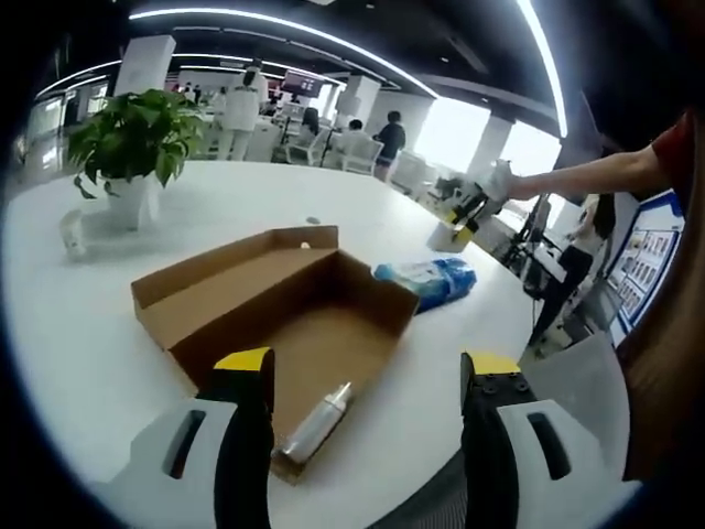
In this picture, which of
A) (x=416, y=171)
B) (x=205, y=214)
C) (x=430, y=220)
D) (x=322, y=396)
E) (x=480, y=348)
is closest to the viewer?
(x=322, y=396)

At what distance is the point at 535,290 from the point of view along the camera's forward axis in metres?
0.729

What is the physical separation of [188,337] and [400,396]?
0.271 metres

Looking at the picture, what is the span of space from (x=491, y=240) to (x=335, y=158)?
238.8cm

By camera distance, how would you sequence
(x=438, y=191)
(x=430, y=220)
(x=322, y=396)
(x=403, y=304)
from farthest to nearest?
(x=438, y=191)
(x=430, y=220)
(x=403, y=304)
(x=322, y=396)

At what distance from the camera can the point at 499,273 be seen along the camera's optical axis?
782mm

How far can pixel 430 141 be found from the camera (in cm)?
527.0

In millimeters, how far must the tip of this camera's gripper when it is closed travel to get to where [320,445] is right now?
162

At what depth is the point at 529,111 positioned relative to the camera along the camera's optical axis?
335.2 centimetres

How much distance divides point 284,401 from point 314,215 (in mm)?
528

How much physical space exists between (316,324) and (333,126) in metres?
3.858

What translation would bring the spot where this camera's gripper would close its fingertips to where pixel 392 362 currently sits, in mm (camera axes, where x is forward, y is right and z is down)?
(204, 48, 112)

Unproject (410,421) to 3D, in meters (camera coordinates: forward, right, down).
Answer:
(0.247, 0.062, 0.219)

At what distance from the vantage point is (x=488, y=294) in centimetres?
60.8

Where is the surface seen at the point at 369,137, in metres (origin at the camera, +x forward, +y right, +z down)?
(2.979, 0.092, -1.655)

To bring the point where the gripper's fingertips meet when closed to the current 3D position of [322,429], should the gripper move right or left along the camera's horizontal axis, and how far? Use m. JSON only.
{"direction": "left", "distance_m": 0.039}

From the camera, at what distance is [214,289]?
0.862 ft

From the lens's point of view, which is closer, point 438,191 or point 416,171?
point 416,171

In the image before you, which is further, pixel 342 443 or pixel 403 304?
pixel 403 304

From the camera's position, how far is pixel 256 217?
21.46 inches

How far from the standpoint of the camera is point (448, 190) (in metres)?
4.507

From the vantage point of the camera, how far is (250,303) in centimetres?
23.9

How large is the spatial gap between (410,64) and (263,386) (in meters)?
6.000

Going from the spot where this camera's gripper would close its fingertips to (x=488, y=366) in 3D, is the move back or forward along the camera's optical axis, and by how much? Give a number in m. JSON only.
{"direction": "back", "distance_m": 0.037}

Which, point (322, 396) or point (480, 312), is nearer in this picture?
point (322, 396)

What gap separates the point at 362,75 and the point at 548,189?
673.7 cm

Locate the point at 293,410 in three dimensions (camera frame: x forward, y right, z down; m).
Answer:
(0.216, -0.079, 0.177)
